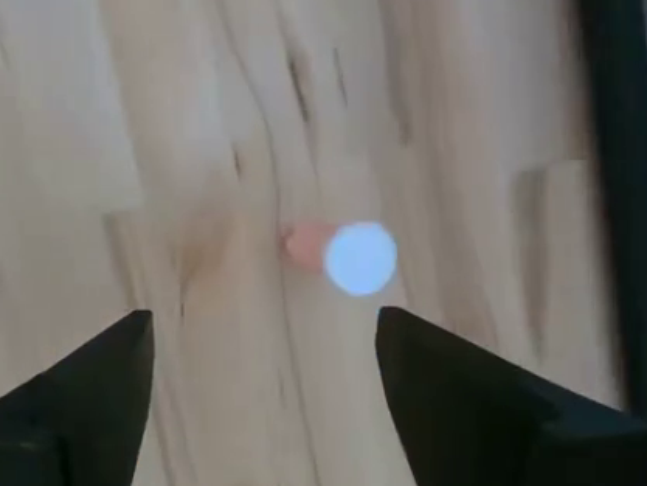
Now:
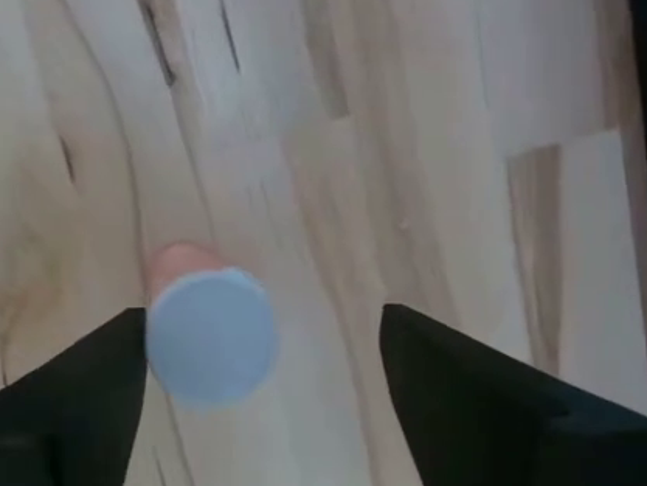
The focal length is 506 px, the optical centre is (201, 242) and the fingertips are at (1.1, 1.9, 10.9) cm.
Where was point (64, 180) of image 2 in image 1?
[233, 180]
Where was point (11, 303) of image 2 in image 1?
[191, 259]
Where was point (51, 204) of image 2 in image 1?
[224, 194]
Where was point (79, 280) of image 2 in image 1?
[236, 245]
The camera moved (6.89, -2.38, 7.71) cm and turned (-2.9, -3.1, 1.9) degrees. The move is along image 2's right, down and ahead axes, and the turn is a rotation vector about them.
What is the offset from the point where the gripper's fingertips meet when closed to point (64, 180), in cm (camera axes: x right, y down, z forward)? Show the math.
In image 1: (233, 180)
Lens distortion: small
With the camera's turn undone = (233, 180) rotated by (2.9, 3.1, -1.9) degrees = (258, 152)
Parallax in x = 258 − 64 = 194 px
Pixels from centre = 258 − 201 = 57 px
Depth = (focal length × move right − pixels from centre × move ahead) / parallax = (506 × 6.89 − 57 × 7.71) / 194 = (3486.34 − 439.47) / 194 = 3046.87 / 194 = 15.7 cm
Right of the camera = (x − centre x) × depth / focal length = (64 − 201) × 15.7 / 506 = -4.3 cm
Down from the camera = (y − centre y) × depth / focal length = (180 − 242) × 15.7 / 506 = -1.9 cm
Offset = (right, down, depth) − fingertips = (-4.3, -1.9, 15.7) − (1.1, 1.9, 10.9) = (-5.4, -3.8, 4.8) cm
If I closed now, would that point be between the fingertips? no
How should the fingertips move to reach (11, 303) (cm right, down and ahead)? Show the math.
In image 1: (191, 259)
Lens distortion: small
With the camera's turn undone = (191, 259) rotated by (2.9, 3.1, -1.9) degrees = (219, 233)
Parallax in x = 219 − 11 = 208 px
Pixels from centre = 219 − 201 = 18 px
Depth = (focal length × move right − pixels from centre × move ahead) / parallax = (506 × 6.89 − 18 × 7.71) / 208 = (3486.34 − 138.78) / 208 = 3347.56 / 208 = 16.1 cm
Right of the camera = (x − centre x) × depth / focal length = (11 − 201) × 16.1 / 506 = -6.0 cm
Down from the camera = (y − centre y) × depth / focal length = (303 − 242) × 16.1 / 506 = 1.9 cm
Offset = (right, down, depth) − fingertips = (-6.0, 1.9, 16.1) − (1.1, 1.9, 10.9) = (-7.1, 0.0, 5.2) cm
If I closed now, would that point be between the fingertips? no
